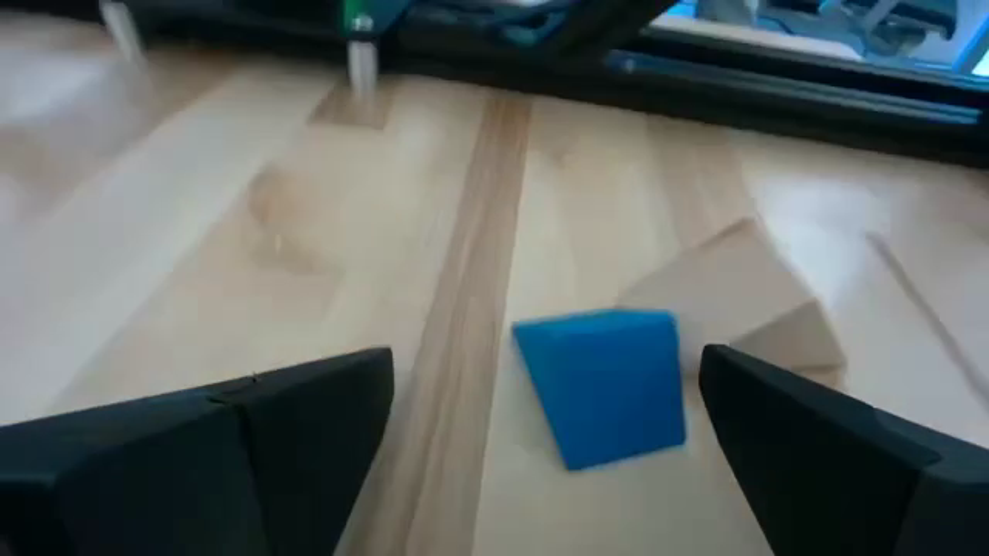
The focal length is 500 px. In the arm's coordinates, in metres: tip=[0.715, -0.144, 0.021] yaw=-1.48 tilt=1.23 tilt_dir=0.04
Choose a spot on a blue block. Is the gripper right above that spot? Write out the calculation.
Blue block: at (601, 383)
Where the gripper would land: (545, 370)
Error right in the picture ≈ 0.012 m
Error up in the picture ≈ -0.005 m
Picture right, in the arm's axes = (cos(yaw), sin(yaw)) = (cos(-1.48), sin(-1.48)) = (0.091, -0.996)
Picture up, in the arm's axes = (-sin(yaw), cos(yaw)) = (0.996, 0.091)
Move = error right × picture right + error up × picture up = 0.012 × (0.091, -0.996) + (-0.005) × (0.996, 0.091) = (-0.004, -0.012) m
Goal = tip + move = (0.715, -0.144) + (-0.004, -0.012) = (0.711, -0.156) m
Distance to move = √((-0.004)² + (-0.012)²) = 0.013 m
Lined up (within 0.02 m)? 0.013 < 0.02, so yes
